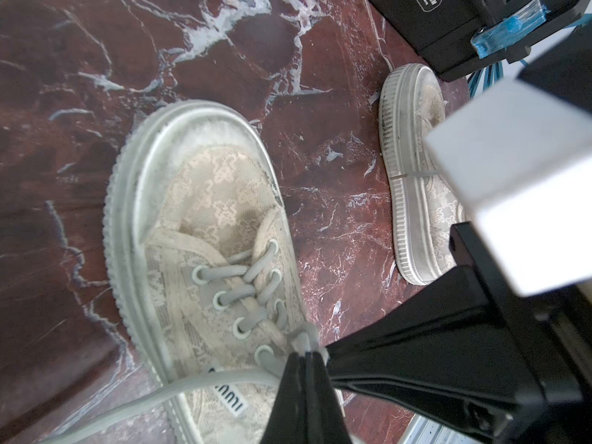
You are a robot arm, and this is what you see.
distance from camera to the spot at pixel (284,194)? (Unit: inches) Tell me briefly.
Seen from the camera, the spot at pixel (284,194) lies at a depth of 8.4 in.
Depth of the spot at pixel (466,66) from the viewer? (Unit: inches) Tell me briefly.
The spot at pixel (466,66) appears at a camera distance of 15.3 in.
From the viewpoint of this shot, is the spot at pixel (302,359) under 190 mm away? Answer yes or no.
Yes.
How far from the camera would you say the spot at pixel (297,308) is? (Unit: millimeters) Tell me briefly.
Measured from the camera, the spot at pixel (297,308) is 150 mm away.
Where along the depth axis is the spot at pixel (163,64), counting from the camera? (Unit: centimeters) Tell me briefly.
The depth of the spot at pixel (163,64) is 16.5 cm.
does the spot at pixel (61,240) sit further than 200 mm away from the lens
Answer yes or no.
No.
